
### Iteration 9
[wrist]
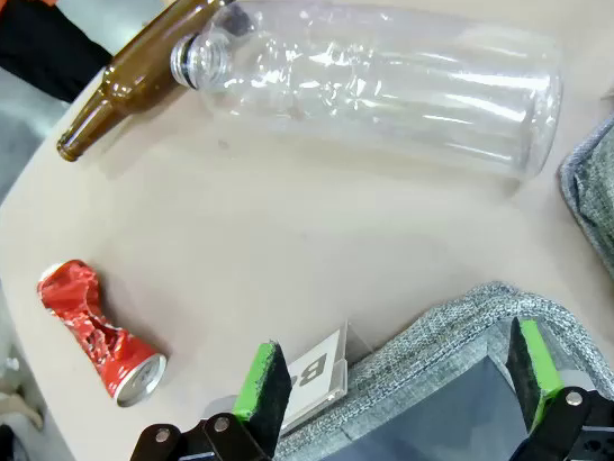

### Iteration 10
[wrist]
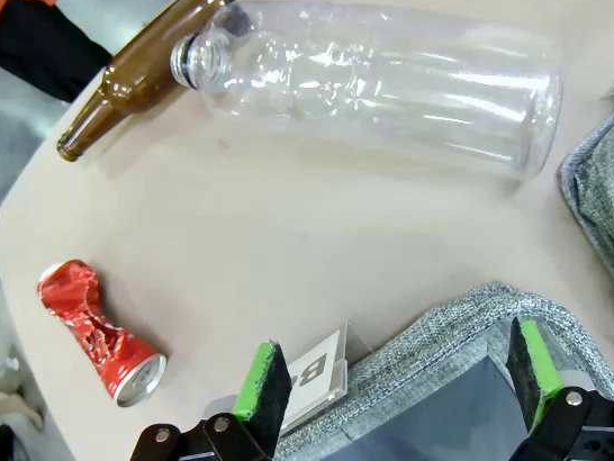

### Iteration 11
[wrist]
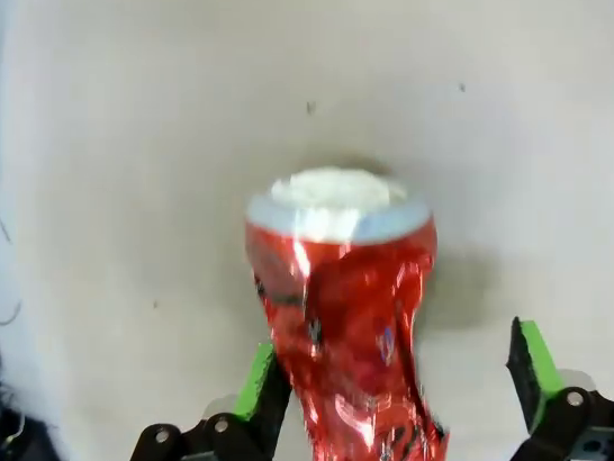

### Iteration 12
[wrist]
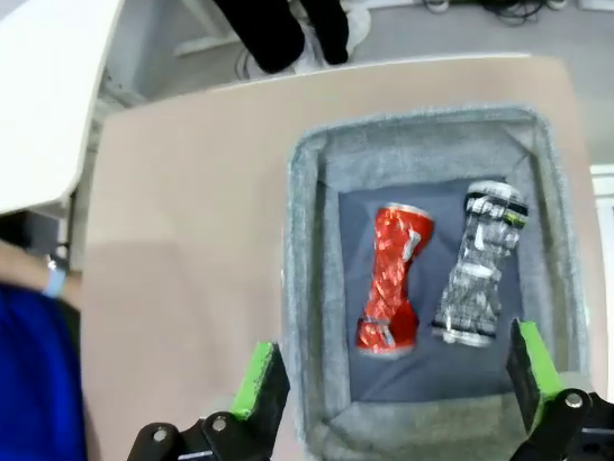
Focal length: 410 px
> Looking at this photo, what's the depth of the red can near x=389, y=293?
32 cm
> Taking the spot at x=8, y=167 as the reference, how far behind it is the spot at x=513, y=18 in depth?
58 cm
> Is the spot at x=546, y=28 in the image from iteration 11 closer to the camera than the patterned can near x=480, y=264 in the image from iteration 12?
yes
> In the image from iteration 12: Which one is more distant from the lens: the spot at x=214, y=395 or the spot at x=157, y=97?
the spot at x=157, y=97
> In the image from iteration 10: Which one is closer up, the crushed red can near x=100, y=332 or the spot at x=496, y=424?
the spot at x=496, y=424
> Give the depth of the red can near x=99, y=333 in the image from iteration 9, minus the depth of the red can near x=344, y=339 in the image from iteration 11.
15 cm
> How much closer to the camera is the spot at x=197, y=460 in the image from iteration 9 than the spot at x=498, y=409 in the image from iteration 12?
21 cm
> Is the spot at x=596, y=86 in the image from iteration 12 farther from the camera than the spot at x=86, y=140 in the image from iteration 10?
yes
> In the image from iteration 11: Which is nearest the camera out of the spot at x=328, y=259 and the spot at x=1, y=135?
the spot at x=328, y=259
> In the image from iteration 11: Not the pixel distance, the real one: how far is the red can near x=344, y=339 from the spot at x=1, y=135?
16 cm
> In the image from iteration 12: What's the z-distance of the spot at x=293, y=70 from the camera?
134 cm
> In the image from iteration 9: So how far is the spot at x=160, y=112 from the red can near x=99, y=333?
18 cm
